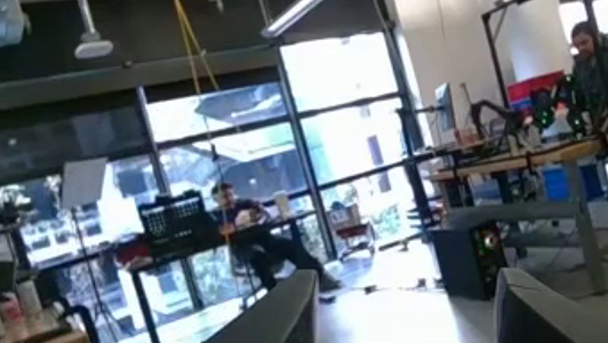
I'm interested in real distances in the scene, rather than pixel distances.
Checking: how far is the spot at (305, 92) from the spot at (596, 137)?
roughly 8.8 feet
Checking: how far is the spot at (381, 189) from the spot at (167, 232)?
roughly 6.2 feet
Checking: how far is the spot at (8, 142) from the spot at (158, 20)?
roughly 4.9 feet
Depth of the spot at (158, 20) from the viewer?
roughly 16.3 feet
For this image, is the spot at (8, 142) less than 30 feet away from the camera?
yes
